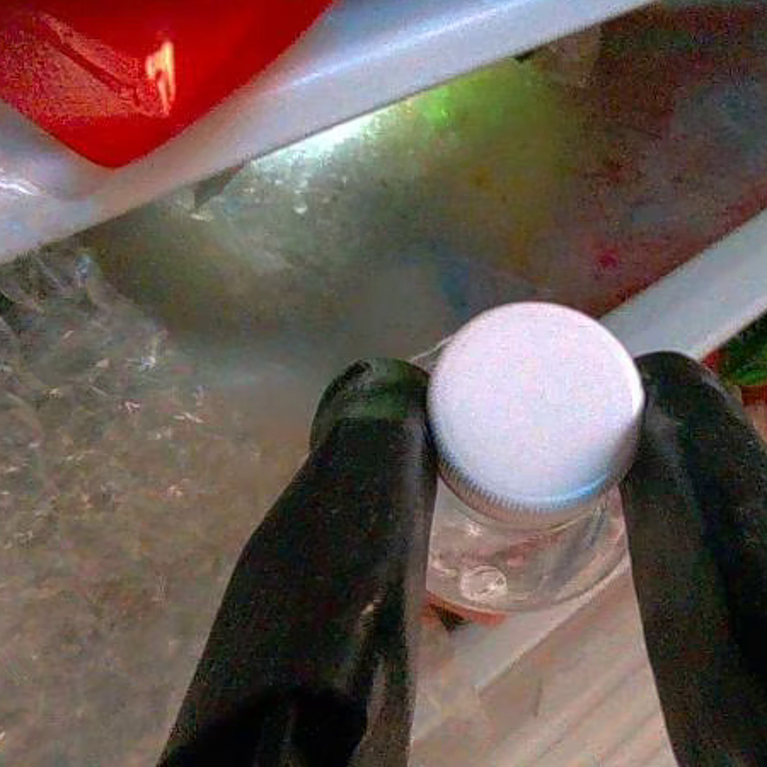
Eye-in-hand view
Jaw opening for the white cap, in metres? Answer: 0.027
